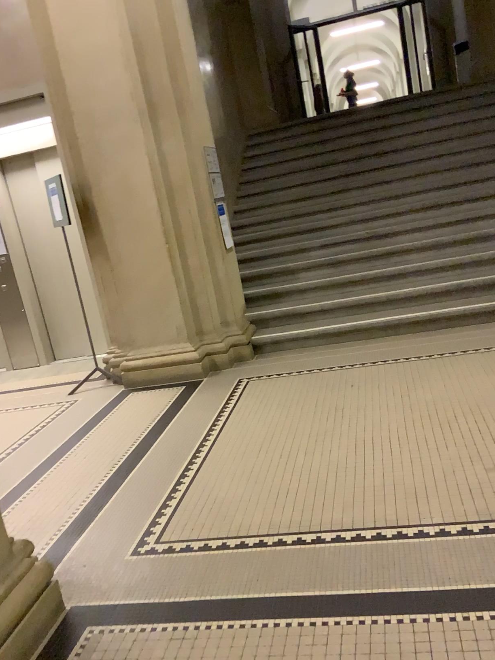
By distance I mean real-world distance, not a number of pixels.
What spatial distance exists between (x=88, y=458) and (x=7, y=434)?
1097mm

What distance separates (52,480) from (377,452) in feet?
6.08

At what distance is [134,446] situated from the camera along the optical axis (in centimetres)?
402

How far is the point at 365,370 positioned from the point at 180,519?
7.07 ft

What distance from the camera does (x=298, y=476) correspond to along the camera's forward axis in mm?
3177

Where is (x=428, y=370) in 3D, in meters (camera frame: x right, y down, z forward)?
(1.23, 0.28, 4.41)

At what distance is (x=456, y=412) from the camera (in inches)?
141

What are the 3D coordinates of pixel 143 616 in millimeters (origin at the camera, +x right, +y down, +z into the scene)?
(-372, 1027, 2300)

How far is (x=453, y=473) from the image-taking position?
2902 millimetres

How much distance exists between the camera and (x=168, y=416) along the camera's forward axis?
14.7 ft

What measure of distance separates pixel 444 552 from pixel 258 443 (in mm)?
1529

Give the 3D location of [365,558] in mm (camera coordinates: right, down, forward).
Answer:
(434, 845, 2384)

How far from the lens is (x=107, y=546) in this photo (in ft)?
9.25

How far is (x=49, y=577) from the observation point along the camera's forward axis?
242cm

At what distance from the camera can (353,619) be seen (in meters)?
2.09

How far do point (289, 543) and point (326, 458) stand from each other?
80 centimetres

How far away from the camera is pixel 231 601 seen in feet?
7.55
